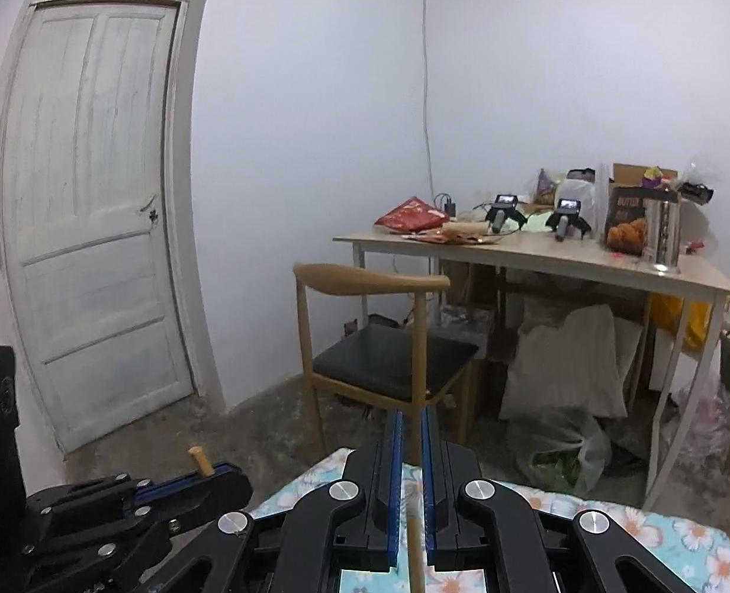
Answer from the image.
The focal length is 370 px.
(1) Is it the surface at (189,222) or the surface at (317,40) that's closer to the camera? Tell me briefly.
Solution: The surface at (189,222) sits closer.
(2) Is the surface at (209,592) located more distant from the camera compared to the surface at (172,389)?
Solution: no
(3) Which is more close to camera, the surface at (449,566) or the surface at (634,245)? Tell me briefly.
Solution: Going with the surface at (449,566).
